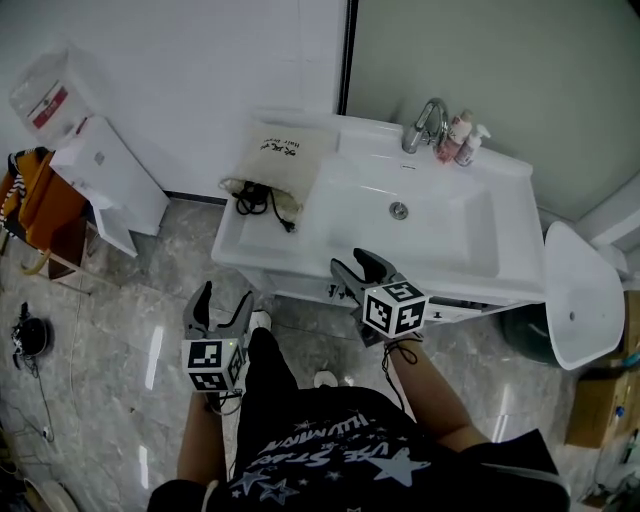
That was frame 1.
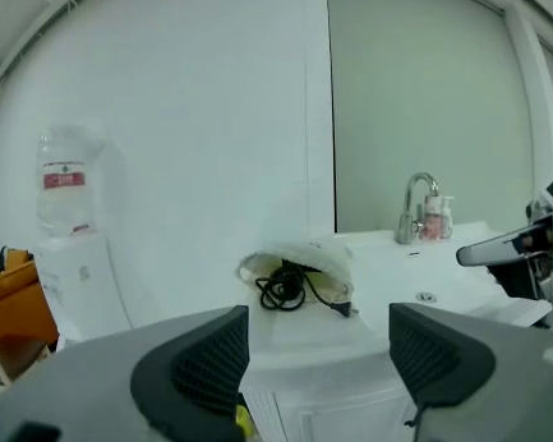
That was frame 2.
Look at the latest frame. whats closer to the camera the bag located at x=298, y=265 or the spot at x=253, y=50 the bag located at x=298, y=265
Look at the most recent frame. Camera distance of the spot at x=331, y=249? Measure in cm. 53 cm
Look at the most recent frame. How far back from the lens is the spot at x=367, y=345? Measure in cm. 21 cm
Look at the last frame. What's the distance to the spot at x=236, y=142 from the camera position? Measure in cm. 69 cm
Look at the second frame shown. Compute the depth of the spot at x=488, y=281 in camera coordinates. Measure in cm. 42 cm
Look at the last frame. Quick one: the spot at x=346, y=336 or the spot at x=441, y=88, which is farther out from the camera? the spot at x=441, y=88
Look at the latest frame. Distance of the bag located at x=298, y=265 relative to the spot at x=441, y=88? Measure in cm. 116 cm
